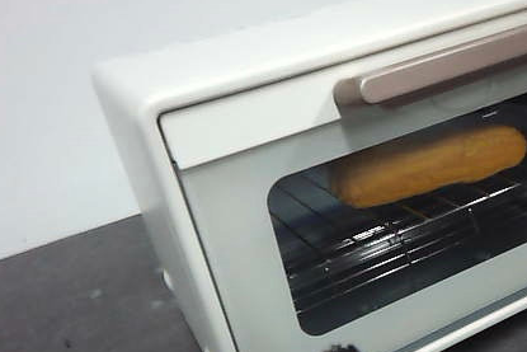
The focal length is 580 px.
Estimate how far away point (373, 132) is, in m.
0.265
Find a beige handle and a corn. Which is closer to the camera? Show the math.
Beige handle: at (470, 56), depth ≈ 24.0 cm
Corn: at (431, 165), depth ≈ 36.5 cm
Compare the depths: 24.0 < 36.5
Closer: beige handle
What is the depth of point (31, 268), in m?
0.631
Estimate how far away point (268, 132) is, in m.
0.241
